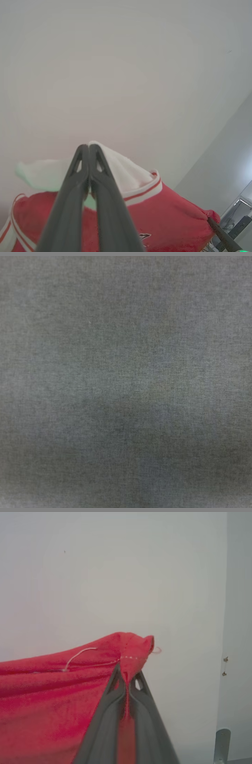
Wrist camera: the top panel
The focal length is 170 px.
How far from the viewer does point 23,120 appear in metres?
0.237

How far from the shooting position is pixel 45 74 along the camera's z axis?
229 mm

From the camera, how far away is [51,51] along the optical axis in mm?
225

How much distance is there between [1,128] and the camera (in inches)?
9.03

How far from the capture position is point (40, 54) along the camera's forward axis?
0.719 ft

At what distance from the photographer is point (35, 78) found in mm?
223

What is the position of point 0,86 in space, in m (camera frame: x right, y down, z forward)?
(-0.178, -0.056, 0.211)

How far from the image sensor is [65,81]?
249 millimetres

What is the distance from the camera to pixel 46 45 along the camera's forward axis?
0.221 metres

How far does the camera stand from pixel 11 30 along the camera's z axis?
19.5 centimetres
